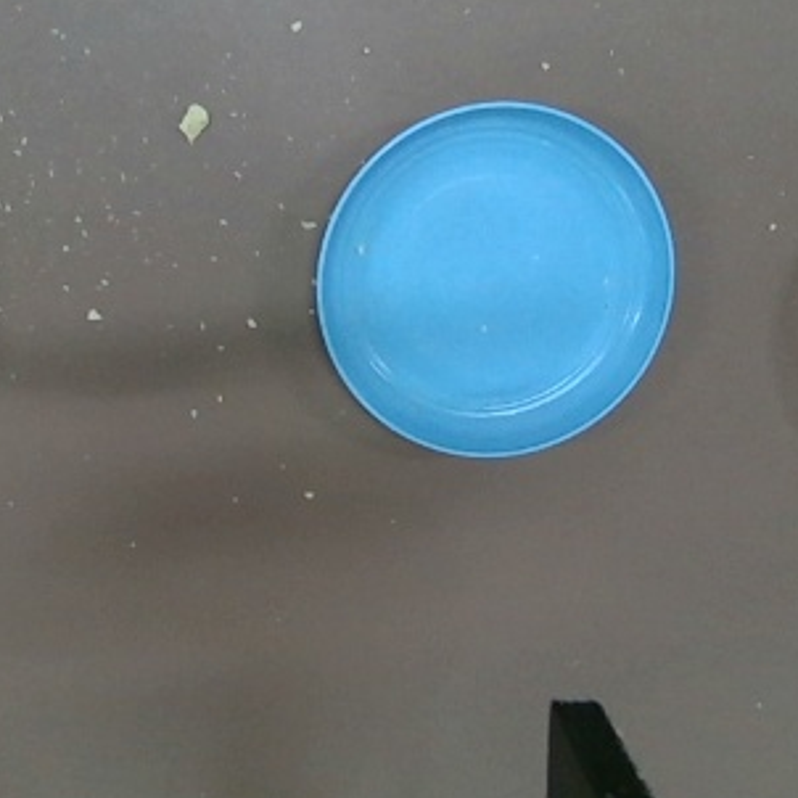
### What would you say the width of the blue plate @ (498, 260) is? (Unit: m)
0.199 m.

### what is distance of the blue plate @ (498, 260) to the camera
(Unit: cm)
58.2 cm.

